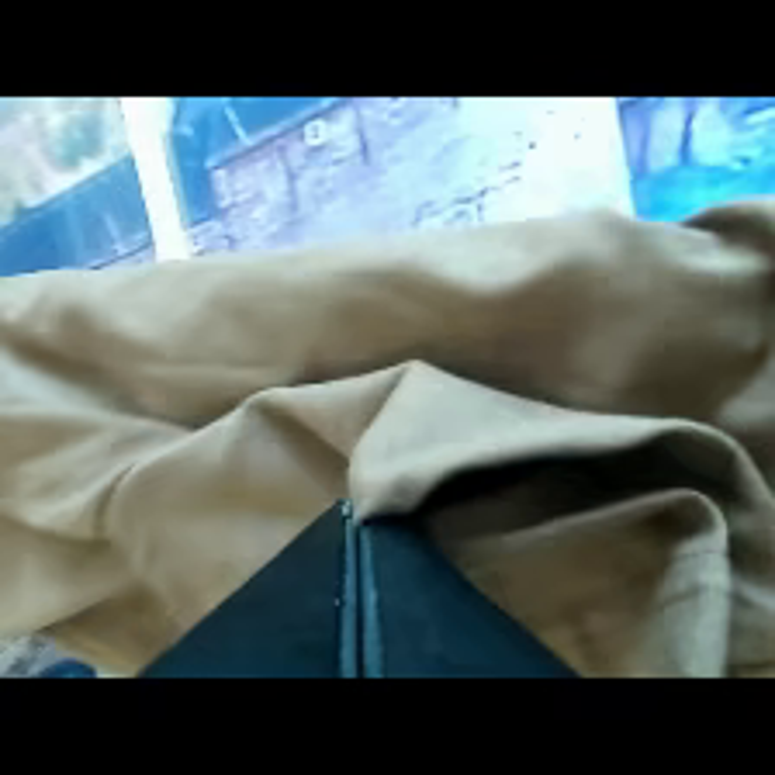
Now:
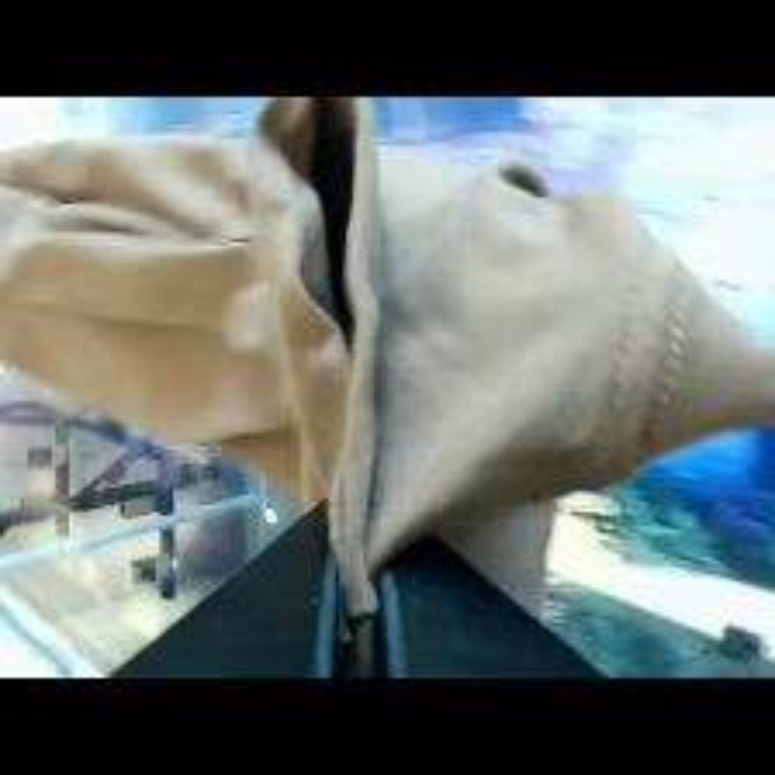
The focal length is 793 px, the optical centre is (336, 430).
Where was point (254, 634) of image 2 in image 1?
on the gripper
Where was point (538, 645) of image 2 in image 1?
on the gripper
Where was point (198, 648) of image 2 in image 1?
on the gripper
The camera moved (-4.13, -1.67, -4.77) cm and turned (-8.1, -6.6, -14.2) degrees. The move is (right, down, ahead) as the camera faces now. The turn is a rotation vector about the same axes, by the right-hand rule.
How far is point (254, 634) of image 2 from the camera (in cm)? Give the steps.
Same point in image 1: it moves with the camera, so can't triangulate
Depth by eye ≈ 10.7 cm
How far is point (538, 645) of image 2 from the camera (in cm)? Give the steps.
Same point in image 1: it moves with the camera, so can't triangulate
Depth by eye ≈ 10.5 cm
